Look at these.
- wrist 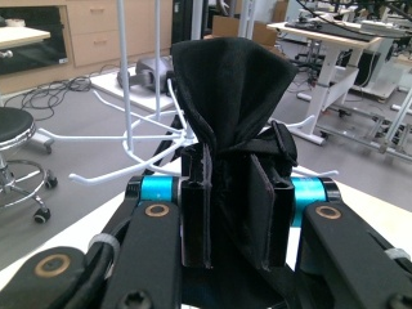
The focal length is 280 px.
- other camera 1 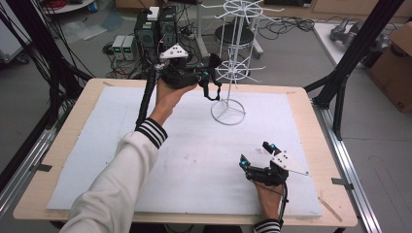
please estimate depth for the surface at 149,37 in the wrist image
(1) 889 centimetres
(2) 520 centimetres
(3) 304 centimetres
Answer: (3)
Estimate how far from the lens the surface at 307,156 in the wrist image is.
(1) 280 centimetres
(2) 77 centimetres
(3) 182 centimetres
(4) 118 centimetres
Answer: (3)
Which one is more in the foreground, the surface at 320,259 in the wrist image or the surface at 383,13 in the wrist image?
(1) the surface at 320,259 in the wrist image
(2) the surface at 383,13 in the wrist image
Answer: (1)
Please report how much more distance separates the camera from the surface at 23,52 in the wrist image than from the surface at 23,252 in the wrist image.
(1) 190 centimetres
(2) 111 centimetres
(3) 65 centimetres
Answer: (2)
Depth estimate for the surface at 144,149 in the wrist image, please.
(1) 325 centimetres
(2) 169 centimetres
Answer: (2)
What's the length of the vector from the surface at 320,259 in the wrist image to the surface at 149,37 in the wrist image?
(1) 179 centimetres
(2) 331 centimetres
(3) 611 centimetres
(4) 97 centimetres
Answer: (2)
